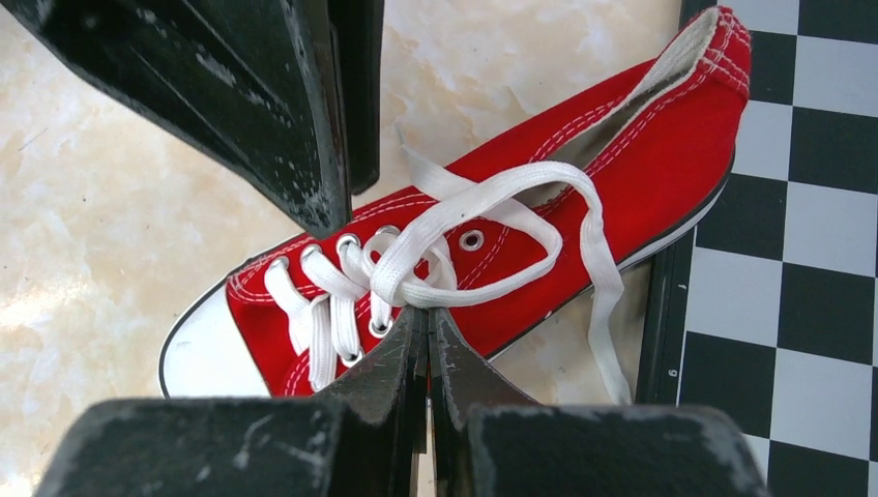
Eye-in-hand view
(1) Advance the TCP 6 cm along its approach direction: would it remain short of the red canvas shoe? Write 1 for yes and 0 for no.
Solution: 0
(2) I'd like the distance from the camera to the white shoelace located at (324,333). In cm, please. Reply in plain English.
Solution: Around 16.5 cm.
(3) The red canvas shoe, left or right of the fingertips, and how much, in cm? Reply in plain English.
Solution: 2.2 cm right, approximately.
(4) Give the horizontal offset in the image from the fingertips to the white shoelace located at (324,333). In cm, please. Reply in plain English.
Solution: Something like 3.8 cm left.
